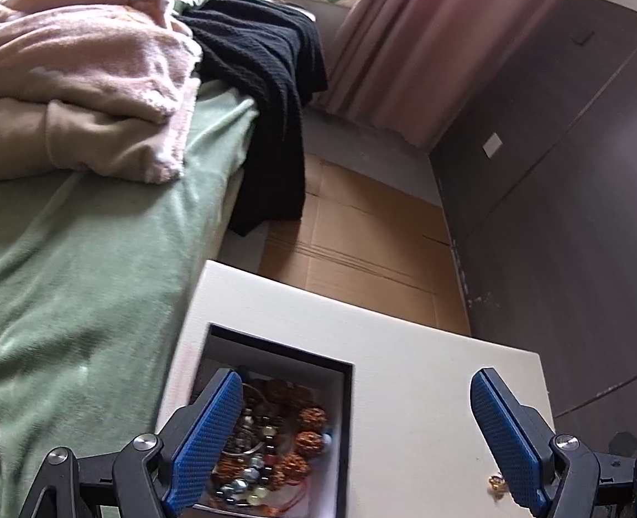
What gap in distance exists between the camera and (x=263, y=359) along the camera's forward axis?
227mm

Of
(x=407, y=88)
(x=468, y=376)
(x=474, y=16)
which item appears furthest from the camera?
(x=407, y=88)

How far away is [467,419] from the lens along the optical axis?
294 millimetres

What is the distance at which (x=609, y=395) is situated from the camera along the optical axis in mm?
476

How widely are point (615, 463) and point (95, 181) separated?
0.418 m

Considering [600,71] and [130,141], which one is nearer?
[130,141]

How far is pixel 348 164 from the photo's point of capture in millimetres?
1327

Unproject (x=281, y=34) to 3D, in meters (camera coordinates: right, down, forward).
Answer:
(-0.112, -0.582, 0.744)

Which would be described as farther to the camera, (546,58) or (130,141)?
(546,58)

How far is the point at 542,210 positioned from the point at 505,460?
3.291 feet

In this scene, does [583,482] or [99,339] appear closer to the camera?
[583,482]

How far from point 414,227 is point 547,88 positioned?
29.34 inches

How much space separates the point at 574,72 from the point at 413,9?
0.667 m

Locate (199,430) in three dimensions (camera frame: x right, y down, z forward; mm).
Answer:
(-34, 46, 81)

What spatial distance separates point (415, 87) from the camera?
1.343 m

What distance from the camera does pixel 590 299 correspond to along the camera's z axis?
0.609 m

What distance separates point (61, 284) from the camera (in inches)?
8.93

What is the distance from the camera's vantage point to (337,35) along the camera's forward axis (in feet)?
3.878

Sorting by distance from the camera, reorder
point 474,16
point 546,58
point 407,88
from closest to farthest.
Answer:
point 546,58 < point 474,16 < point 407,88

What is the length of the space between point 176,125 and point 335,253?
68.6 centimetres

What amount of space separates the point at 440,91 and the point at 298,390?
149.2 cm

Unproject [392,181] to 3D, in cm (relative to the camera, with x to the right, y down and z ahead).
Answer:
(30.6, -32.8, 137.8)

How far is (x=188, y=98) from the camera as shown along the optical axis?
16.39 inches
